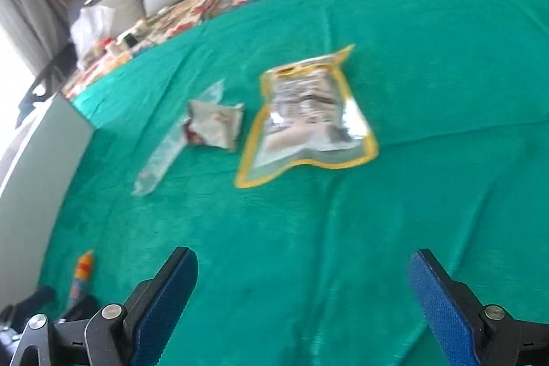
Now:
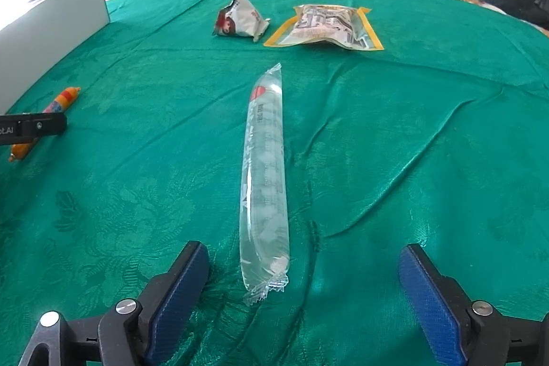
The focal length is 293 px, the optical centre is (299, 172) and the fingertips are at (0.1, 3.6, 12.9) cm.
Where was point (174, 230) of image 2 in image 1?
out of view
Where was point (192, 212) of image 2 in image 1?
out of view
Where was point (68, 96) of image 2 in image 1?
[86, 267]
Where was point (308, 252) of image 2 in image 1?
out of view
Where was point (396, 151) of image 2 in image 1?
[403, 315]
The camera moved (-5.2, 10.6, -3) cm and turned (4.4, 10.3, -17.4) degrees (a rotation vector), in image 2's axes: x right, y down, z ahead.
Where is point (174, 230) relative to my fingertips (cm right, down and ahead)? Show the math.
Match in image 1: out of view, so can't triangulate
Depth by eye ≈ 12.8 cm
Right of the camera ≈ -6.0 cm
Down from the camera ≈ 2.8 cm
Offset = (right, down, depth) - fingertips = (-6.0, 2.8, 12.8) - (0.1, 3.6, 12.9) = (-6.1, -0.8, -0.1) cm
Between the fingers? no
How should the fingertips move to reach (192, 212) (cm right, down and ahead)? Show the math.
Match in image 1: out of view, so can't triangulate
Depth by eye ≈ 13.5 cm
Right of the camera ≈ -5.2 cm
Down from the camera ≈ 1.9 cm
Offset = (right, down, depth) - fingertips = (-5.2, 1.9, 13.5) - (0.1, 3.6, 12.9) = (-5.3, -1.7, 0.6) cm
Between the fingers? no
